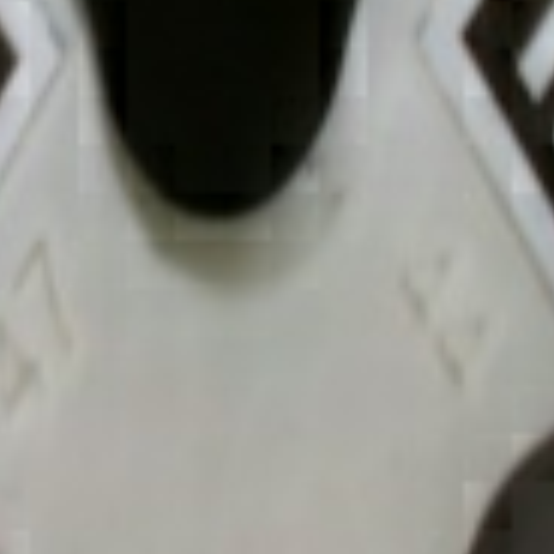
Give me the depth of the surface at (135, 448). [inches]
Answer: 3.3 in
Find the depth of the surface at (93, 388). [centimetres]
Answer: 8.3 cm
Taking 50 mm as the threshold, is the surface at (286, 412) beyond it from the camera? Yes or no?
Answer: Yes
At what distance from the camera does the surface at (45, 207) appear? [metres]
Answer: 0.080 m
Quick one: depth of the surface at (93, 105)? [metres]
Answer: 0.079 m
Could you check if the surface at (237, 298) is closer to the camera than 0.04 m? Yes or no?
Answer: No
